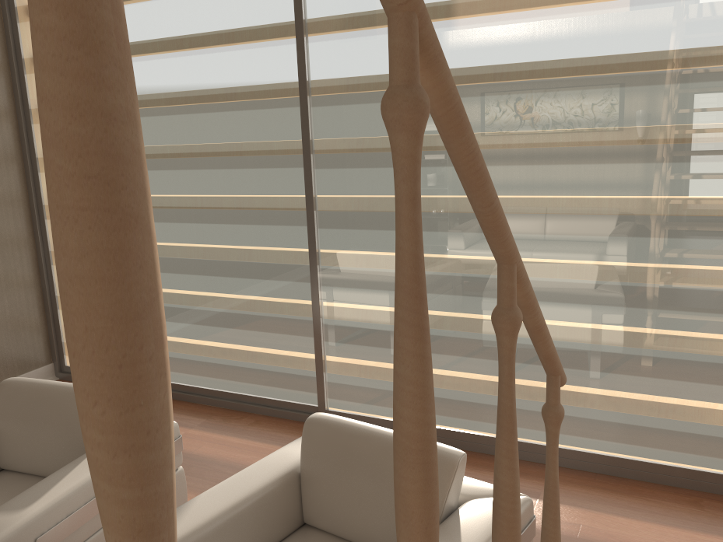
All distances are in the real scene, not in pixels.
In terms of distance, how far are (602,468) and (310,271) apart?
70.4 inches

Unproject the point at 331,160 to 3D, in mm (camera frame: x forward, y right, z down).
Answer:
(3609, -155, -577)

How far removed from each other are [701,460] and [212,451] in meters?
2.41

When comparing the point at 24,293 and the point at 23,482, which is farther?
the point at 24,293

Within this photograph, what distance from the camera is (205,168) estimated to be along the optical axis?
4.01 m

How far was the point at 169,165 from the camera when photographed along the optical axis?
13.5ft

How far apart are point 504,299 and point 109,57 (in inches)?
35.1

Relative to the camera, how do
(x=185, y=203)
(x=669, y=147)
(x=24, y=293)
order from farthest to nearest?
1. (x=24, y=293)
2. (x=185, y=203)
3. (x=669, y=147)

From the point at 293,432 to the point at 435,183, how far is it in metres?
1.62

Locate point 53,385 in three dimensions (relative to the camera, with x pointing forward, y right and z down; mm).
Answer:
(2700, -1217, 452)

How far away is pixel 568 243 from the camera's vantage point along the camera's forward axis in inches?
125

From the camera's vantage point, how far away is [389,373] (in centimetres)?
372

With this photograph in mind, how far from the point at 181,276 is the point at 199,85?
1.16m

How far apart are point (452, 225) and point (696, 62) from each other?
1.24 m

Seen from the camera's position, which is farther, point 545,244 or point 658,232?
point 545,244

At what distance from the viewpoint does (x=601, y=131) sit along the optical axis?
3009mm

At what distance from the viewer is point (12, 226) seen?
458cm

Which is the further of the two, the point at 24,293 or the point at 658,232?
the point at 24,293

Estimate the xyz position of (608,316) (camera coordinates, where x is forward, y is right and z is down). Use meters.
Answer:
(3.16, 1.12, 0.21)

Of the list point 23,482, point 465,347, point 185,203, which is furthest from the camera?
point 185,203

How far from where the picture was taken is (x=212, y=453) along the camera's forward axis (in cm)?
368

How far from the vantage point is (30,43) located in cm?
442

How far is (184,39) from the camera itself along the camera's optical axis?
3892 millimetres
